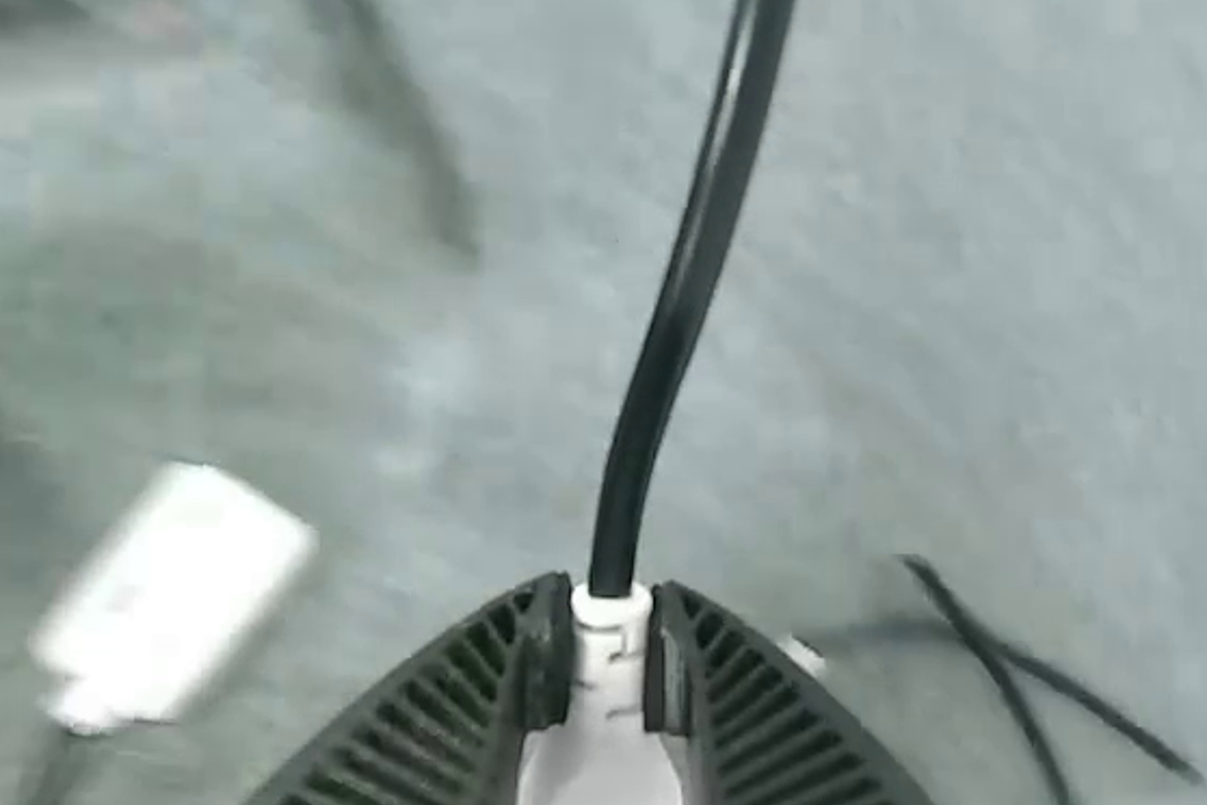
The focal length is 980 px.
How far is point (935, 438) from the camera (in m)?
0.291
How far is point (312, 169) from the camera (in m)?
0.258
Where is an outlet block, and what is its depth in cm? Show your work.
Location: (169, 581)
Edge pixels: (94, 552), (230, 662)
Size in the image = sqrt((230 - 94)**2 + (662 - 552)**2) = 175 px
Real size ~ 3.9 cm
Depth = focal length * real size / size in the image = 980 * 3.9 / 175 = 21.8 cm
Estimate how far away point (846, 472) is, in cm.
27.9
